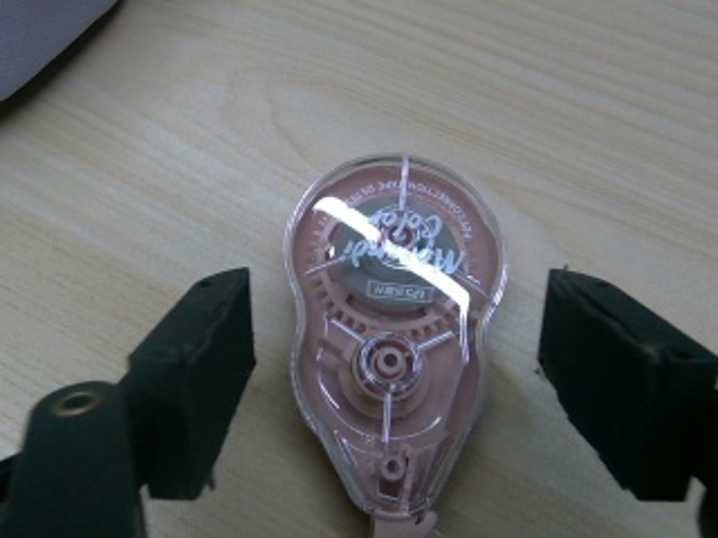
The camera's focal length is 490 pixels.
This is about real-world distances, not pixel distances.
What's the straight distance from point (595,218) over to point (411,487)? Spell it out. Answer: eighty-nine millimetres
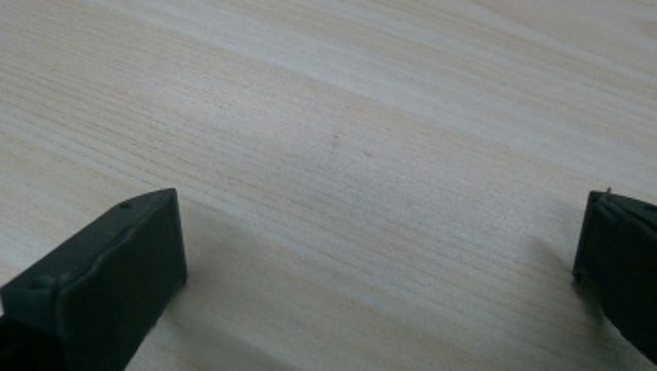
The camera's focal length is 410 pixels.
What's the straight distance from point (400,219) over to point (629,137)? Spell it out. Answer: seventy-four millimetres
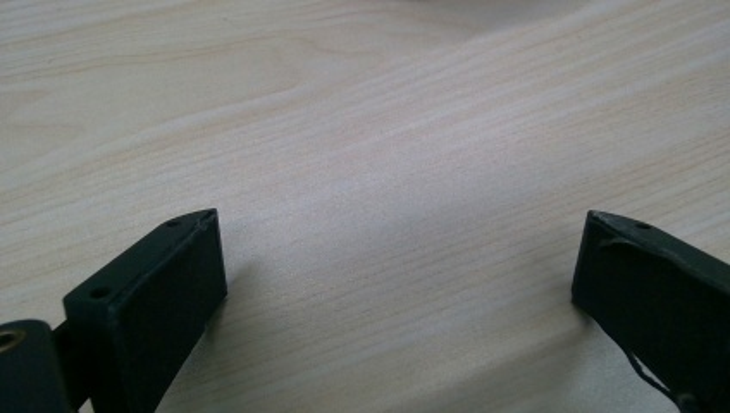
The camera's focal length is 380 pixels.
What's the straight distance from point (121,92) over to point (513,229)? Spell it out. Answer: one hundred forty-two millimetres
